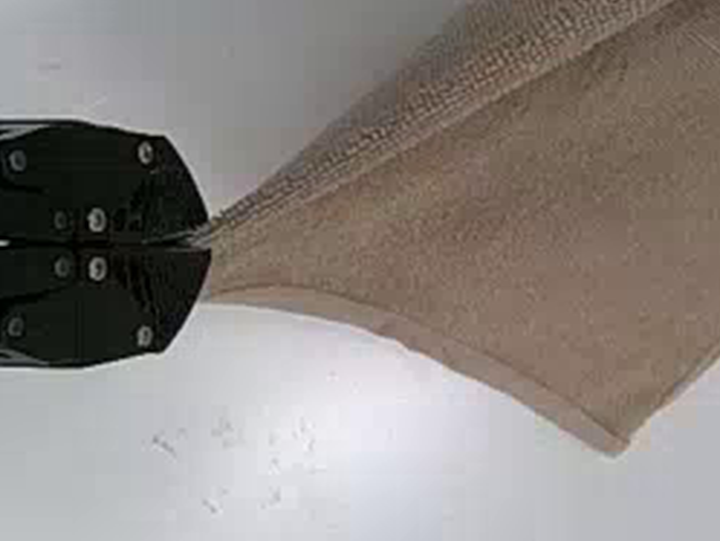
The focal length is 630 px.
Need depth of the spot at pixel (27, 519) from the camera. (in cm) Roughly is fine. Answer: Around 36 centimeters
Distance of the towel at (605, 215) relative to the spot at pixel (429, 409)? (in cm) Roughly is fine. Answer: Around 14 centimeters
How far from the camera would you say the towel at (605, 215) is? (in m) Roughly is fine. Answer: Around 0.27 meters
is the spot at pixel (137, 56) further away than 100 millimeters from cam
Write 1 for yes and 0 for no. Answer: 1
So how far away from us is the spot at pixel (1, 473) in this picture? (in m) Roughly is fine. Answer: Around 0.35 meters
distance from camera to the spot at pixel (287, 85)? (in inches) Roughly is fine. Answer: Around 10 inches
